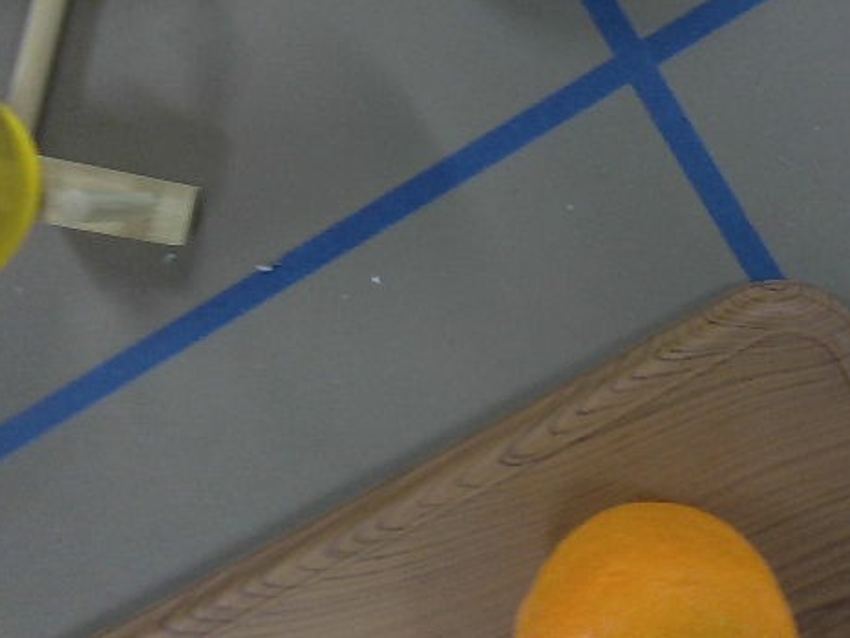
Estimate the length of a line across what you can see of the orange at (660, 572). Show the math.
Real size ≈ 6.5 cm
Edge pixels: (538, 572), (772, 572)
Size in the image = 772 - 538 = 234 px
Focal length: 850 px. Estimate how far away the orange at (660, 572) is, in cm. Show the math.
Depth = focal length · real size / size in the image = 850 · 6.5 / 234 = 23.6 cm
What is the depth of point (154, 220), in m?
0.252
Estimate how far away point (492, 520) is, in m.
0.262
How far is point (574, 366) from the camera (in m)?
0.275
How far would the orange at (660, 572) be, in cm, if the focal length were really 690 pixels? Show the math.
Depth = focal length · real size / size in the image = 690 · 6.5 / 234 = 19.2 cm
